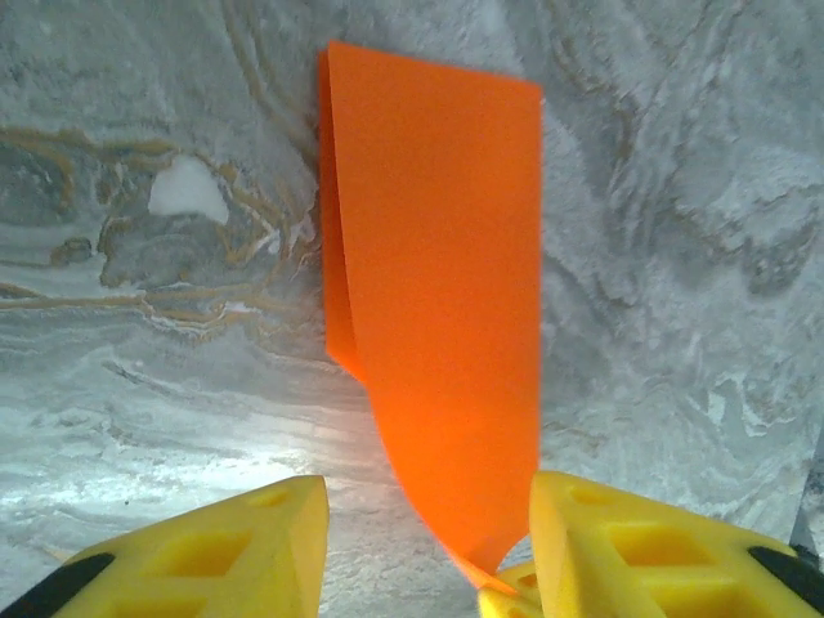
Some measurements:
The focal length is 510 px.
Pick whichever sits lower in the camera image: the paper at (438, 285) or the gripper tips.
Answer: the gripper tips
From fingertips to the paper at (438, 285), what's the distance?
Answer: 114 mm
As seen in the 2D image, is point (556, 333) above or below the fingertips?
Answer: above
